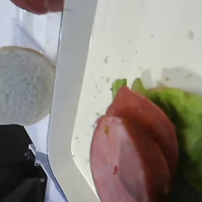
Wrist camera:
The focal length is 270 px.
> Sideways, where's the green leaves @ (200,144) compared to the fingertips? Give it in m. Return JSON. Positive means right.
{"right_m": 0.042}
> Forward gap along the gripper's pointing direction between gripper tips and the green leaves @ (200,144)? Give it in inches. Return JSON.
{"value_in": 0.5}
